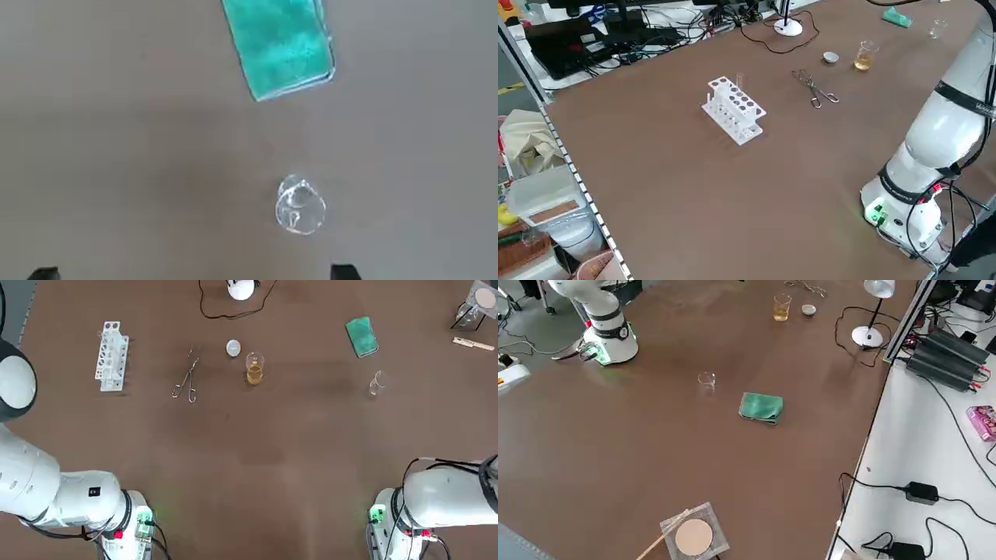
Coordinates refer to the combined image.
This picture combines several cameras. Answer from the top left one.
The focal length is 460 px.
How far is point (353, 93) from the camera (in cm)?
58.9
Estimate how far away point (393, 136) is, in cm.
59.2
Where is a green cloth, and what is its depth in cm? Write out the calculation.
Position in the image: (277, 33)
Edges: (234, 47), (325, 19)
Span in pixels = √((325 − 234)² + (47 − 19)²) = 95 px
Real span ≈ 11.8 cm
Distance = focal length × real span ÷ span in pixels = 460 × 11.8 ÷ 95 = 57.1 cm
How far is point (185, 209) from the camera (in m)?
0.637
